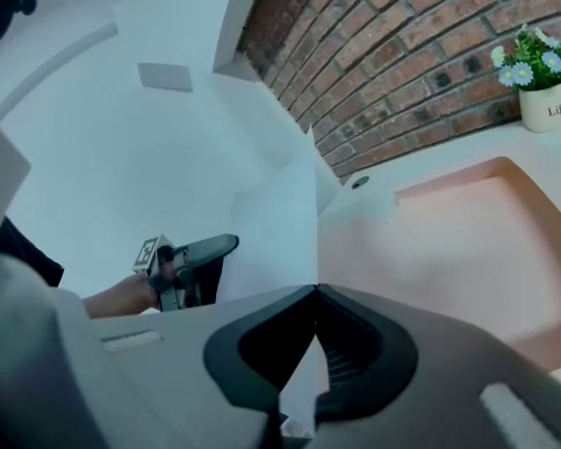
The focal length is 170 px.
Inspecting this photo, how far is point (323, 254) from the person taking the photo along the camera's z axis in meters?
0.373

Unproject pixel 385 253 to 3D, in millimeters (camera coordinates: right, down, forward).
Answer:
(159, 50, 242)

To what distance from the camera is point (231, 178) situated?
0.704 metres

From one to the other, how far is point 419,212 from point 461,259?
0.389ft

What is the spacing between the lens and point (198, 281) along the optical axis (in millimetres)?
281

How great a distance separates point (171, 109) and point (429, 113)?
0.912m

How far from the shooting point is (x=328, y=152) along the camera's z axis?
626 millimetres

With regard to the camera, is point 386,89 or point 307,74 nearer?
point 386,89

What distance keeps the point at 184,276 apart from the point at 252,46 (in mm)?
756

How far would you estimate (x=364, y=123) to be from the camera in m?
0.428

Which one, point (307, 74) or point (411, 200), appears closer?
point (411, 200)

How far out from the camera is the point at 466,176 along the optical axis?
15.9cm

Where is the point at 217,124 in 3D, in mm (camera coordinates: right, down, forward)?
(-280, -408, 670)

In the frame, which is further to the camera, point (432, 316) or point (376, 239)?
point (376, 239)

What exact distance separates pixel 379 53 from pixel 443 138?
26.9 cm

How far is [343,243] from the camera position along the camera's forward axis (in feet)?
1.144

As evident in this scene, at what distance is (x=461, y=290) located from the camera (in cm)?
11.8

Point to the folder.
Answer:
[285, 234]
